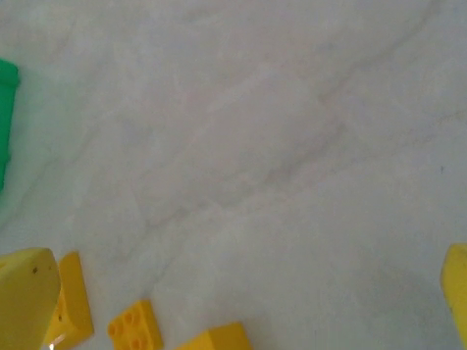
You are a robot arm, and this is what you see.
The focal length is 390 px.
### Which side of the image centre has room free of the yellow brick at [132, 330], left or right?
right

### The yellow brick at [132, 330] sits toward which compass direction, east or west, if this photo was taken with the camera level and looking north?
west

